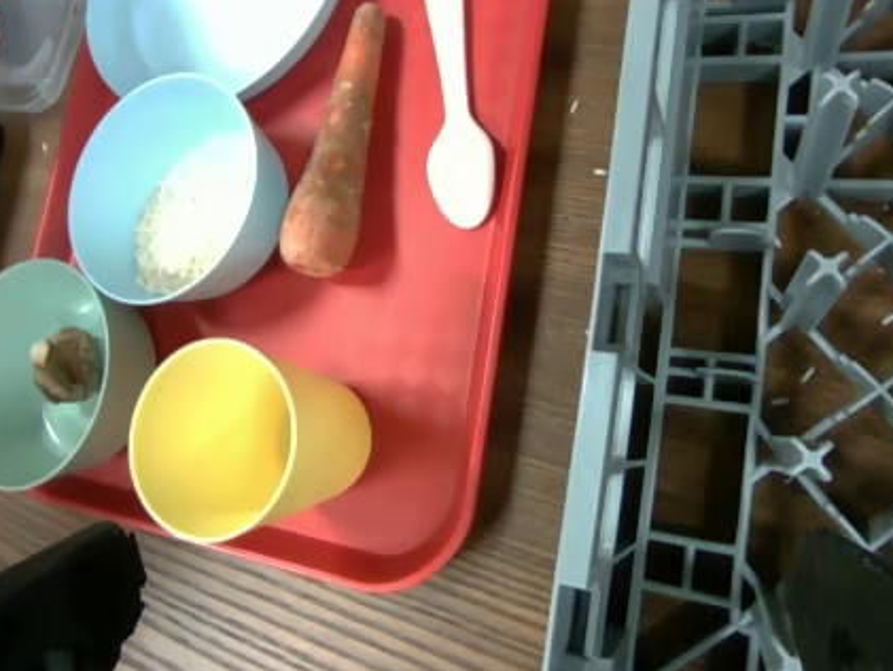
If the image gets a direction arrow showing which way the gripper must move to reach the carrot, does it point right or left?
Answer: left
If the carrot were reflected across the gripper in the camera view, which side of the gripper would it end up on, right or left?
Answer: right
